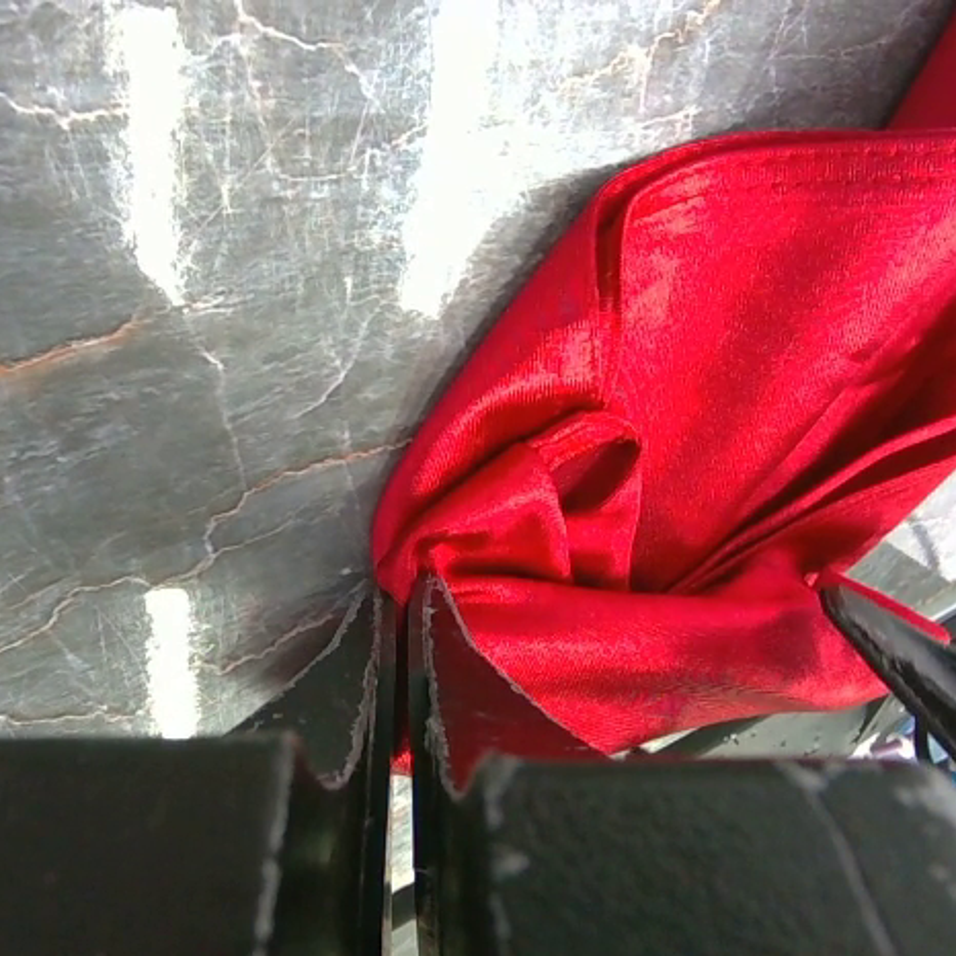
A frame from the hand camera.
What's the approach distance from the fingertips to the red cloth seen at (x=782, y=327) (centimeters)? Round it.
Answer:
5
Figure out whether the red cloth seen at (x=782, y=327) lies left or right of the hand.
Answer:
right
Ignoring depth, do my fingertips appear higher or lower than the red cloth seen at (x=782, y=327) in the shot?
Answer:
lower
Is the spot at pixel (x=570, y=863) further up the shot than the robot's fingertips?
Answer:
no
